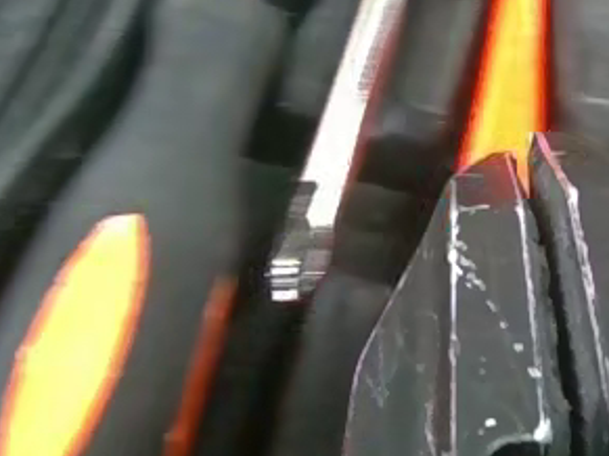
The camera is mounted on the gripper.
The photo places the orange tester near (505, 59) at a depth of 10.8 cm.
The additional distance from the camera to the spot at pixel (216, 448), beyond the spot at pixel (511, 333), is 3.5 cm.
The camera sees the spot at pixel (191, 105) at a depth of 10.1 cm.
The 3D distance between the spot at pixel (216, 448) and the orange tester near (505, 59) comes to 6.0 cm.
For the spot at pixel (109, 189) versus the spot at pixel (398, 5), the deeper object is the spot at pixel (398, 5).
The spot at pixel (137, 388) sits 8.5 cm from the camera.
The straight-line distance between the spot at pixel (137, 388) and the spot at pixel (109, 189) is 2.2 cm.
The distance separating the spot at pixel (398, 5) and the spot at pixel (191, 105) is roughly 3.5 cm.
